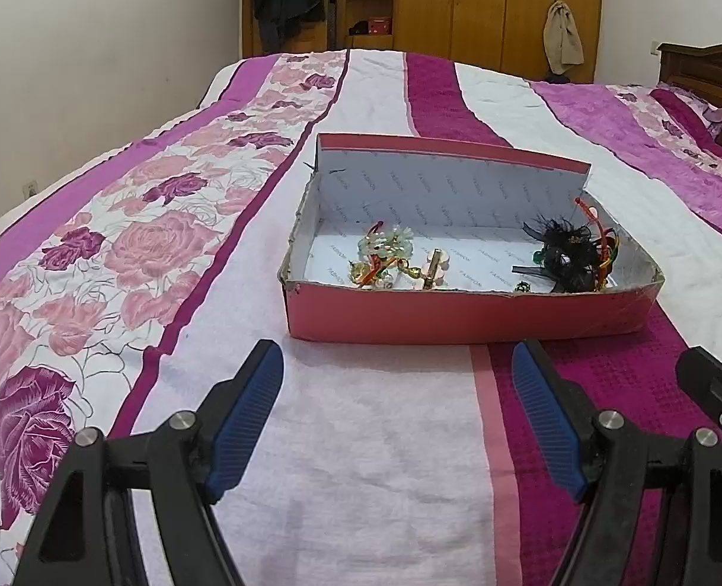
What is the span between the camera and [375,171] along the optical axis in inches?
12.44

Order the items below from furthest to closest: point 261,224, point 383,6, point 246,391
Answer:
point 383,6 > point 261,224 > point 246,391

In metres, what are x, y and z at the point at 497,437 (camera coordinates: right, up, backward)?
(0.070, -0.078, -0.173)

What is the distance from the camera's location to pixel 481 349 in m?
0.221

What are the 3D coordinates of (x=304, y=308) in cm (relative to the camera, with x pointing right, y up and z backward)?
(-3.3, -0.9, -20.9)

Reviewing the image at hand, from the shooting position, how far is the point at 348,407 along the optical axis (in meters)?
0.192

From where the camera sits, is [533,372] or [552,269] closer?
[533,372]

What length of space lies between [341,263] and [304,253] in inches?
1.31

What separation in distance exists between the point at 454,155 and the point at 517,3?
8.520ft

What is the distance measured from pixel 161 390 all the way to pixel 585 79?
3079 millimetres

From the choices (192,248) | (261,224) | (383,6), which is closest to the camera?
(192,248)

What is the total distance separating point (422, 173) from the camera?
0.317 metres

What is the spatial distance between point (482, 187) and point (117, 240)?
0.377m

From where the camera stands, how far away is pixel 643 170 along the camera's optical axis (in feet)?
1.795

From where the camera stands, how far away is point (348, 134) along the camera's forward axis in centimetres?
29.3

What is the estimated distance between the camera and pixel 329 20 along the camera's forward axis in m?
2.321

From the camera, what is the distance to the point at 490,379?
0.203m

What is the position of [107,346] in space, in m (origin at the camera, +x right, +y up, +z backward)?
(-0.179, -0.042, -0.210)

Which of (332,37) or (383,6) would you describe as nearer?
(383,6)

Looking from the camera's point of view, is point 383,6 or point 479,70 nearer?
point 479,70

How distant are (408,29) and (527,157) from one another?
2420mm

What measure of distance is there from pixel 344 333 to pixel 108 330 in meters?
0.177

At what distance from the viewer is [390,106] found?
2.783ft
